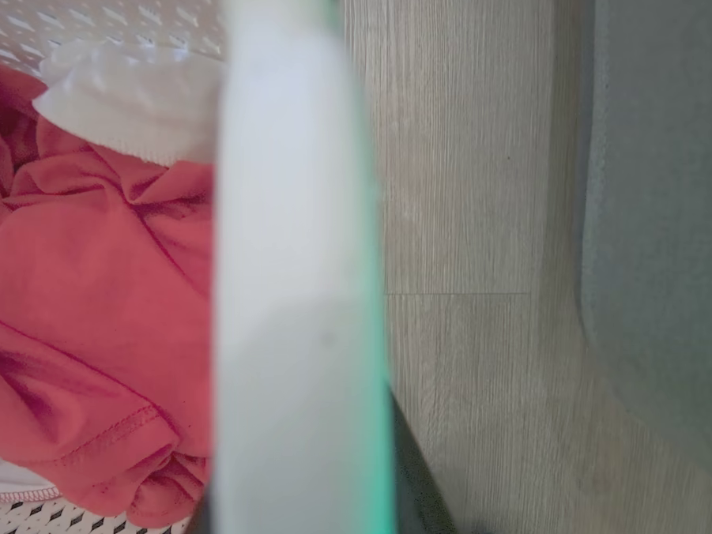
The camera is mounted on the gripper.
The surface at x=467, y=73 has a depth from the camera of 36 centimetres.
Of the surface at x=121, y=477 and the surface at x=519, y=101, the one with the larger depth is the surface at x=519, y=101.
The camera sees the surface at x=664, y=110 at a depth of 17 centimetres.
The estimated distance from the surface at x=121, y=477 to the surface at x=467, y=73 is 39 centimetres.
The scene depth at the surface at x=73, y=215 is 14 centimetres.
The camera sees the surface at x=698, y=200 at a depth of 15 centimetres.
In camera coordinates, the surface at x=59, y=210 has a depth of 14 centimetres.
